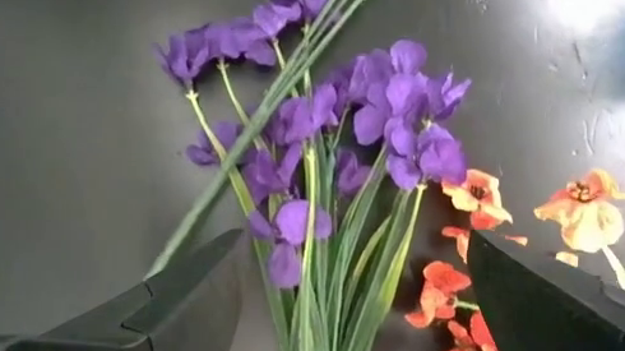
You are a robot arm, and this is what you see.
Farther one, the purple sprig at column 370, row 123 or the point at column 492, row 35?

The point at column 492, row 35

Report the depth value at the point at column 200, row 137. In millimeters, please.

197 millimeters

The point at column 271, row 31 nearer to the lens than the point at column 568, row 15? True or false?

True

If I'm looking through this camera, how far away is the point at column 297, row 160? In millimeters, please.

174 millimeters

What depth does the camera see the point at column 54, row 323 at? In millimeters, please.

180 millimeters

